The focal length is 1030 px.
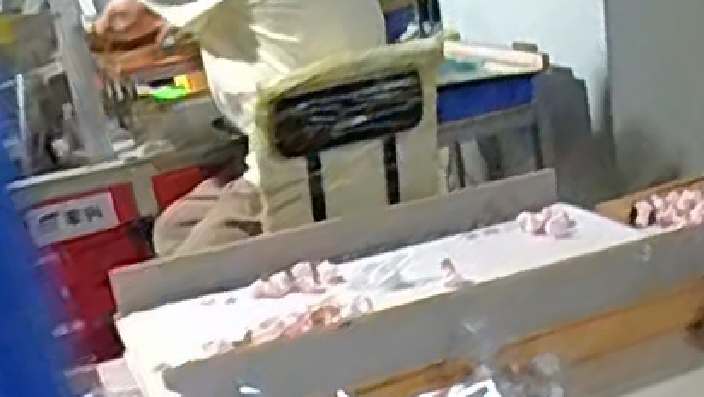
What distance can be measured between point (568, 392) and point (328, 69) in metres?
0.73

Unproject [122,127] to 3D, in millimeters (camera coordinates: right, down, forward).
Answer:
(-405, -124, 1911)

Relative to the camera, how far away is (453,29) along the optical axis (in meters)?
2.24

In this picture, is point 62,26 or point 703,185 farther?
point 62,26

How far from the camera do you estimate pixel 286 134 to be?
1505 mm

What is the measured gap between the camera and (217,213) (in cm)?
161.0

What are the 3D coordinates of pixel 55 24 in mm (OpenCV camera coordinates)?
(-503, -295, 1865)

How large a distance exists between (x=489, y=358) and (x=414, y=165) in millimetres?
732

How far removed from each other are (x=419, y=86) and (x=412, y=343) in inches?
28.40

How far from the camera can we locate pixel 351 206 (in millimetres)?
1570

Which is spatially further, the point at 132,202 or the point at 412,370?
the point at 132,202

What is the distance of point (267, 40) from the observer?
157.1 centimetres

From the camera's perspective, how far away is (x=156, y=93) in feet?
6.05

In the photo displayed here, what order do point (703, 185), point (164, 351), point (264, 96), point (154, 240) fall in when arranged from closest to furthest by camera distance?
point (164, 351) → point (703, 185) → point (264, 96) → point (154, 240)

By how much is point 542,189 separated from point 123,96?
927 millimetres

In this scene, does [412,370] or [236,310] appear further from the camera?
[236,310]

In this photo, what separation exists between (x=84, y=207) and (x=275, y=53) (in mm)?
496

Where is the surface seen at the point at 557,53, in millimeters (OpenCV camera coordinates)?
(395, -277, 1957)

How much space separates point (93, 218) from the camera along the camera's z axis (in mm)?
1837

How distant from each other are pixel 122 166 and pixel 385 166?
1.715 ft

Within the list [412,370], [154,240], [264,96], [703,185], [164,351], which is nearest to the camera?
[412,370]

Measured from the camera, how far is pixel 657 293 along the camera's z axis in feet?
3.06

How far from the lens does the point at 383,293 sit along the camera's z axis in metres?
1.07
